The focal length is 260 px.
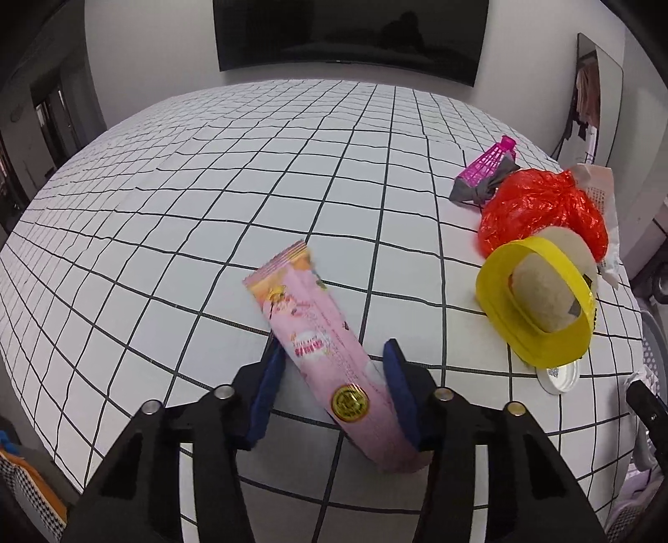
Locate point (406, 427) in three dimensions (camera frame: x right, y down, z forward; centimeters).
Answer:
(2.5, 5.2, 7.8)

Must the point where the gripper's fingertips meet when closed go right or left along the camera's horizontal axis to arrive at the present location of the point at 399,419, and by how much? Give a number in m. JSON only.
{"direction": "right", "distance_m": 0.025}

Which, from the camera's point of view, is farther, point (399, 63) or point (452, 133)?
point (399, 63)

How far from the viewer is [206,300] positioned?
0.467ft

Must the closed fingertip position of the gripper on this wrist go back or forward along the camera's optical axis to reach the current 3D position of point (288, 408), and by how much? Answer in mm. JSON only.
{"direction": "back", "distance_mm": 21}

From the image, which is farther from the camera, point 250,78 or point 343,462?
point 250,78

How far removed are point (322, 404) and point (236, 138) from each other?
32.0 centimetres

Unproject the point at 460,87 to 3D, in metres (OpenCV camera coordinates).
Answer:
(0.668, -1.018, 0.953)

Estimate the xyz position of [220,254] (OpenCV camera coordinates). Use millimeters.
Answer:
(-79, -18, 164)

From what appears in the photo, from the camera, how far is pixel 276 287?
0.12 meters

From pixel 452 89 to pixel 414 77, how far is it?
21.1 centimetres

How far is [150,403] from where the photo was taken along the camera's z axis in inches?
2.47

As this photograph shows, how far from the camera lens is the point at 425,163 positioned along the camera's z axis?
24.5 cm

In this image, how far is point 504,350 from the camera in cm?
12.6

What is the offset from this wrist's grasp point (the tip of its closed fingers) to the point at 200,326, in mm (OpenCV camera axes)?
(-77, -8, 1)

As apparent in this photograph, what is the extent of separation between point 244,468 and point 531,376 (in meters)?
0.17

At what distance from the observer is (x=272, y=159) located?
0.24m

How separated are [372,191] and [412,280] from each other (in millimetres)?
94

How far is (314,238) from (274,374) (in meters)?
0.10

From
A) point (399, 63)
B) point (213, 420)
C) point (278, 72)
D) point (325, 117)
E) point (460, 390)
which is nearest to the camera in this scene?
point (213, 420)

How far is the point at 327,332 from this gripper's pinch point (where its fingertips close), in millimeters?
20

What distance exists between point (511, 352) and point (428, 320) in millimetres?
60

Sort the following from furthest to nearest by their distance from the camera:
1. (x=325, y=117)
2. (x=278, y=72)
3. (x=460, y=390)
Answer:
(x=278, y=72) → (x=325, y=117) → (x=460, y=390)

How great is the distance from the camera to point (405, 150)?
0.857ft

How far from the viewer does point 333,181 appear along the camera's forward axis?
0.22 m

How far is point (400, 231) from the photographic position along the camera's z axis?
0.588 feet

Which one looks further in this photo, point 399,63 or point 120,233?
point 399,63
